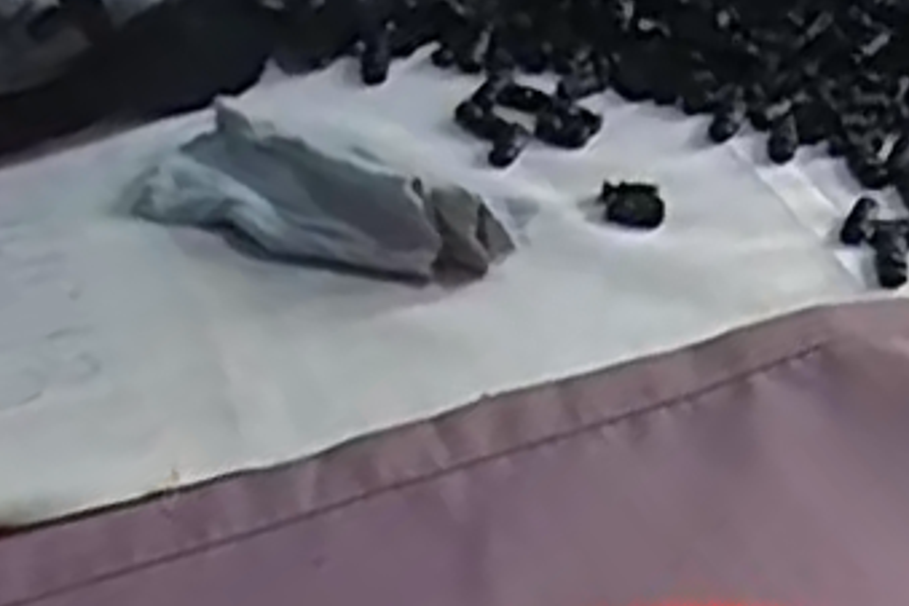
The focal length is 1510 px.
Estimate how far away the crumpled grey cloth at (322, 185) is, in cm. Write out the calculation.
Edges: (164, 155), (510, 253)
True span ≈ 16.2 cm
Span in the image = √((510 − 164)² + (253 − 155)²) = 360 px
Distance from the camera = focal length × true span ÷ span in the image = 1510 × 16.2 ÷ 360 = 68.0 cm
